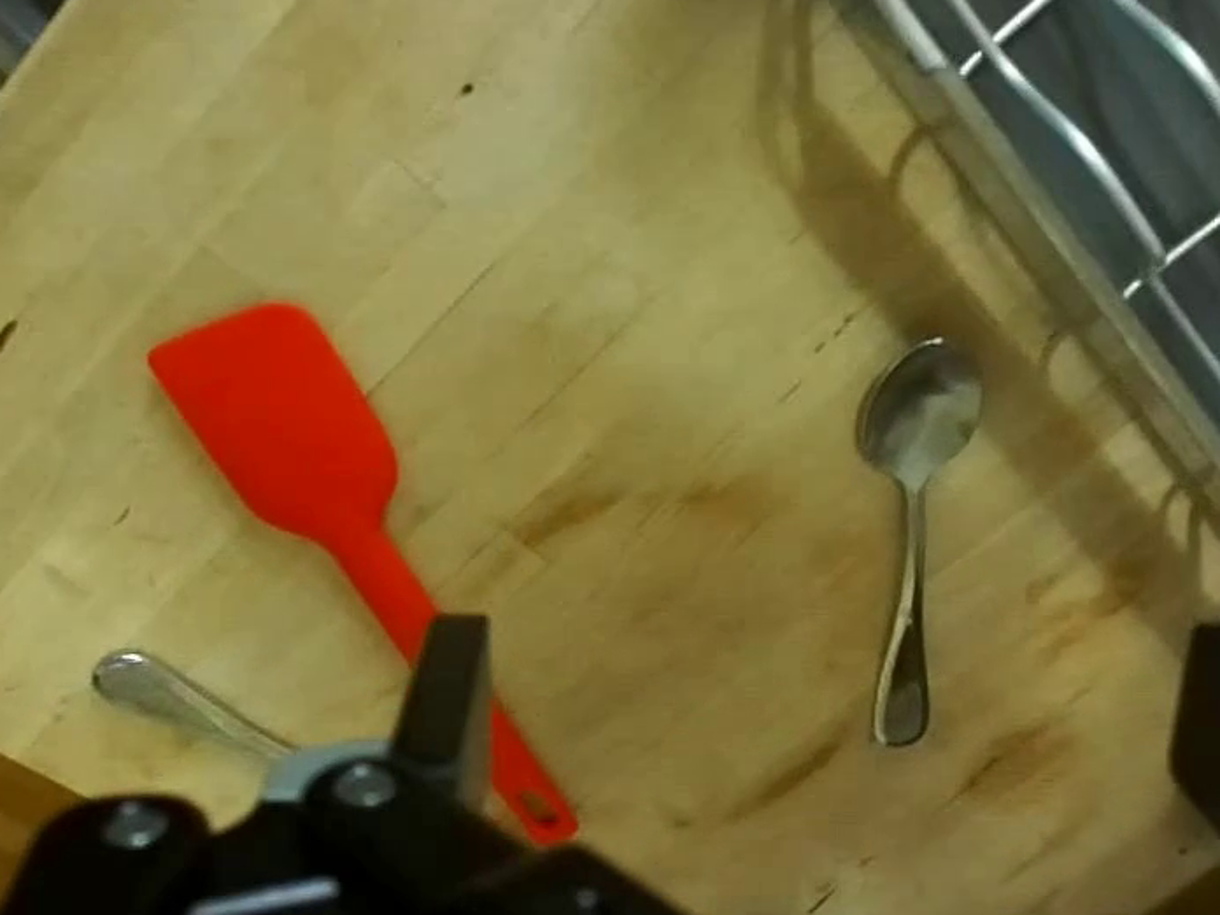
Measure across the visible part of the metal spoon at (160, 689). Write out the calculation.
Actual span: about 7.3 cm
Edge pixels: (96, 665), (276, 734)
Span in the image = sqrt((276 - 96)^2 + (734 - 665)^2) = 193 px
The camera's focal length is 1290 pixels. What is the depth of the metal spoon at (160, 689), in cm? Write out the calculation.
Distance = focal length * actual span / span in the image = 1290 * 7.3 / 193 = 48.8 cm
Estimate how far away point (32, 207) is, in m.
0.39
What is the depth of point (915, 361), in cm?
41.6
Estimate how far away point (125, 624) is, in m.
0.47
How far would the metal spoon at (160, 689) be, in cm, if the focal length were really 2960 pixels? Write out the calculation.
Distance = focal length * actual span / span in the image = 2960 * 7.3 / 193 = 112.0 cm
